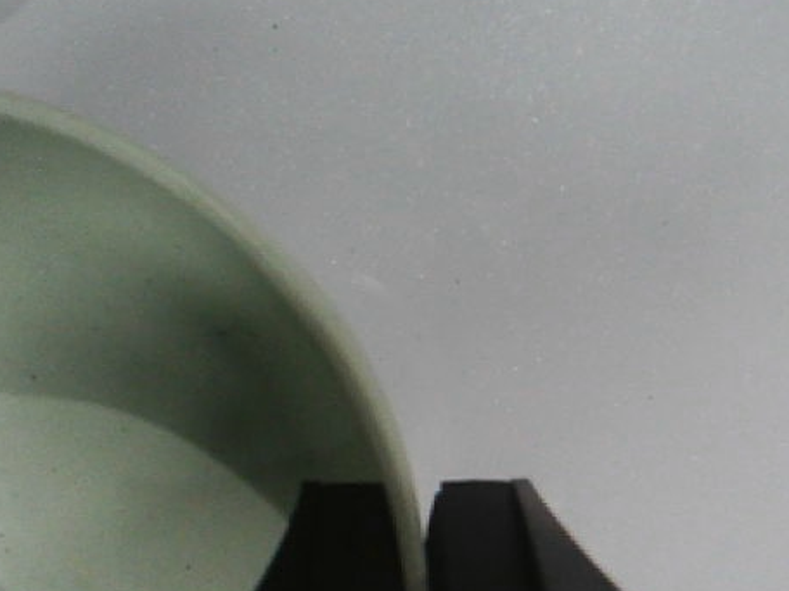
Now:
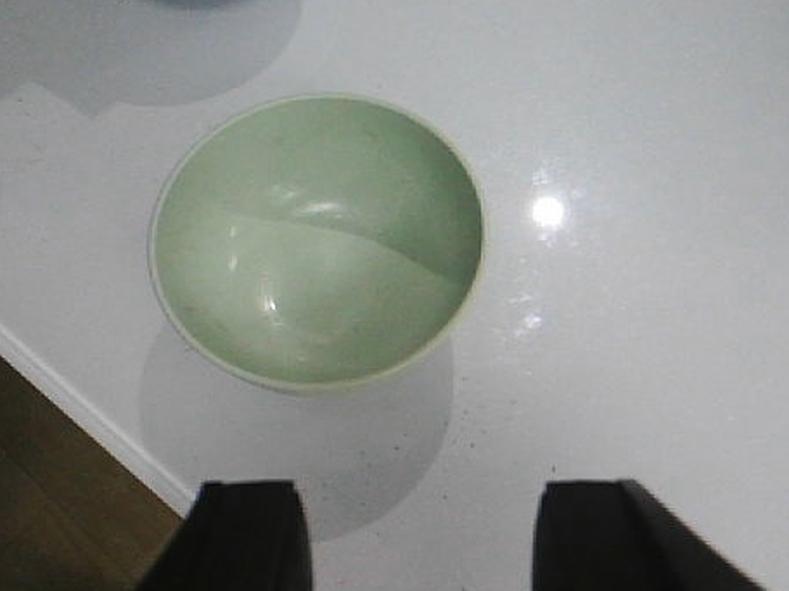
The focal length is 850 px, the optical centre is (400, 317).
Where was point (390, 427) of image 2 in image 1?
out of view
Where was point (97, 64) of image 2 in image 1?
out of view
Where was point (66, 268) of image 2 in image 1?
out of view
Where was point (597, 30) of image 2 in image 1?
out of view
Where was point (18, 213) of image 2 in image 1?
out of view
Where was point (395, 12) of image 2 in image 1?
out of view
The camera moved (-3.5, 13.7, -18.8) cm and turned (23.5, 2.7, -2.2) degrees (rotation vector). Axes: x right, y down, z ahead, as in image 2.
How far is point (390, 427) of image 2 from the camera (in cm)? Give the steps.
Match in image 1: out of view, so can't triangulate
Depth ≈ 36.5 cm
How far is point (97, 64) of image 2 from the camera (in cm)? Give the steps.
Match in image 1: out of view, so can't triangulate
Depth ≈ 44.8 cm
